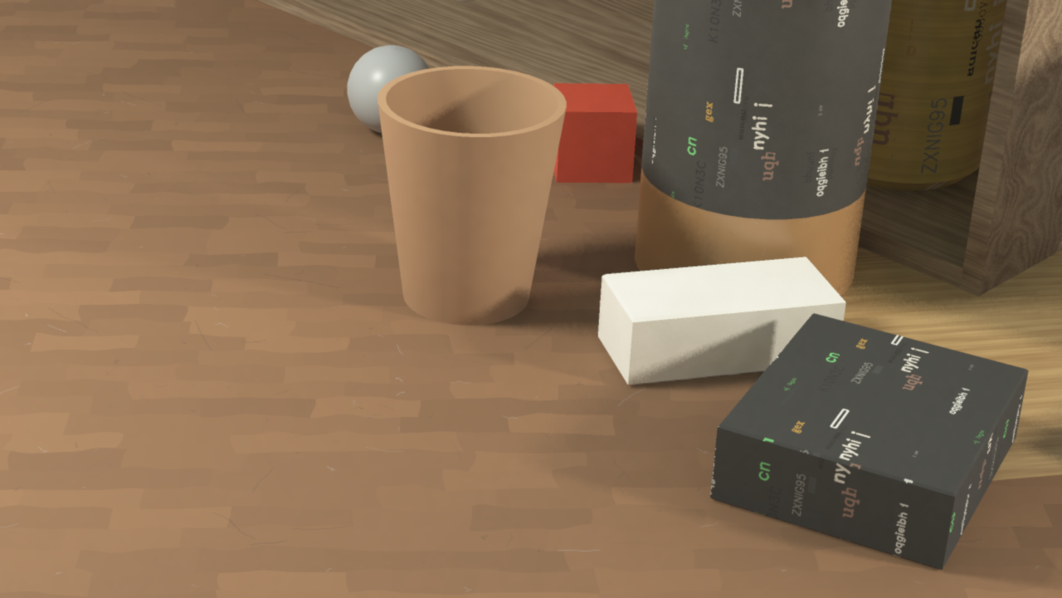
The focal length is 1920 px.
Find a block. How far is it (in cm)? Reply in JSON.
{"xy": [596, 134], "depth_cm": 82.4}
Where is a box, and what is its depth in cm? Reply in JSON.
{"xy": [870, 438], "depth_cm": 60.1}
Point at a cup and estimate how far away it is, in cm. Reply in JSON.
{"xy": [469, 186], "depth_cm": 68.0}
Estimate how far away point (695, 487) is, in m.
0.625
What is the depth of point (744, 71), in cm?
68.9
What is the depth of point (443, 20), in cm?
98.4
